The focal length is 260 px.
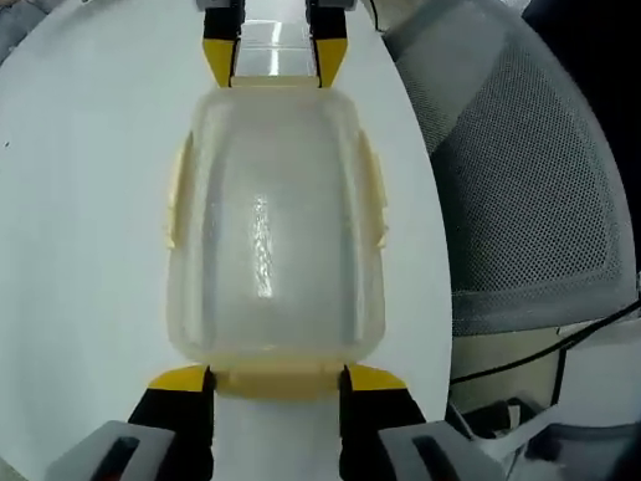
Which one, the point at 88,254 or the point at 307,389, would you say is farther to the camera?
the point at 88,254

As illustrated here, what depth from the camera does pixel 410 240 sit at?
0.689 feet

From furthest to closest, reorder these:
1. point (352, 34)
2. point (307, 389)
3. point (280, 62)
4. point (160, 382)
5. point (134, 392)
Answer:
point (352, 34), point (280, 62), point (134, 392), point (307, 389), point (160, 382)

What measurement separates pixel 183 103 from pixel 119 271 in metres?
0.176

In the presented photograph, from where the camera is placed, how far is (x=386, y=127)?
0.240 m

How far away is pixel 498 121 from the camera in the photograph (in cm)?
21.8

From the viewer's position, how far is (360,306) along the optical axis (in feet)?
0.554

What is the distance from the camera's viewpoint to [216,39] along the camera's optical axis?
0.123m

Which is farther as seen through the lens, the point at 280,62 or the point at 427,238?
the point at 280,62

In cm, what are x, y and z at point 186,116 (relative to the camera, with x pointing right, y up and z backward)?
(-12.7, 12.3, -21.3)

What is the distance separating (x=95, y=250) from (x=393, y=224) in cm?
25.9

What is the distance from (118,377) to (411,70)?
517 millimetres

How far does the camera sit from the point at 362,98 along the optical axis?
24.6cm

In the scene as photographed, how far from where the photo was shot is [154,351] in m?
0.157

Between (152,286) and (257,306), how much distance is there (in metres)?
0.090

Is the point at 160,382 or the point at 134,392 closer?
the point at 160,382

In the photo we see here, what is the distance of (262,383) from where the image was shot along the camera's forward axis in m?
0.101

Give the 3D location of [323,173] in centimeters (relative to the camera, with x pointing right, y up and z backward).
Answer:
(0.3, 5.0, -19.4)

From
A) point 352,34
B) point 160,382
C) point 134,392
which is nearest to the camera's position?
point 160,382

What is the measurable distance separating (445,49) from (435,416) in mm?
434

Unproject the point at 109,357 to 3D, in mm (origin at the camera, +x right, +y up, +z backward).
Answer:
(-168, -96, -147)

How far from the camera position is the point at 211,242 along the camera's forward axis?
165mm

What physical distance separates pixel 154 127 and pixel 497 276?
1.208 feet
